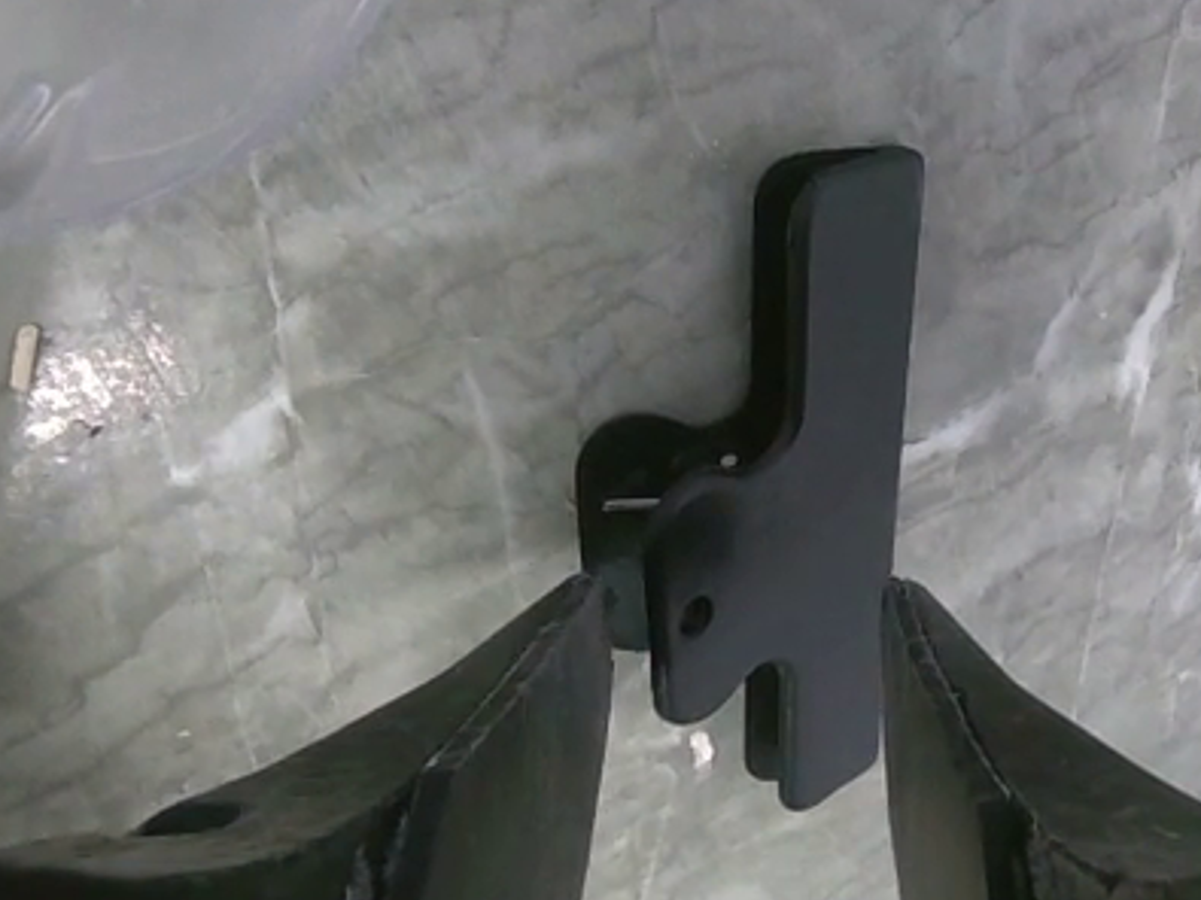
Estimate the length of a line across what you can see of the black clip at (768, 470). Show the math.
Actual size ≈ 4.3 cm
Endpoints: (582, 456), (897, 481)
Size in pixels = √((897 − 582)² + (481 − 456)²) = 316 px
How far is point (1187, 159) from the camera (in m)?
0.164
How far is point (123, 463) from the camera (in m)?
0.134
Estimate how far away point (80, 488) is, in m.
0.134
